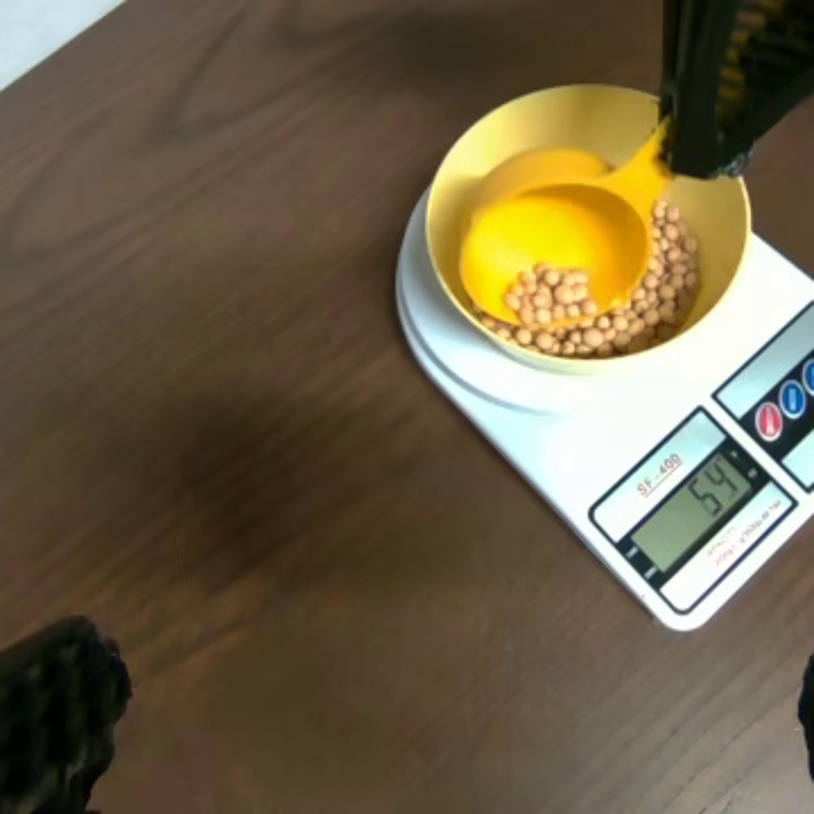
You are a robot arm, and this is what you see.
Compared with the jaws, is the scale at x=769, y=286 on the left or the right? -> Right.
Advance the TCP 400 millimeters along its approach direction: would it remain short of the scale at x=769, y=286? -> No.
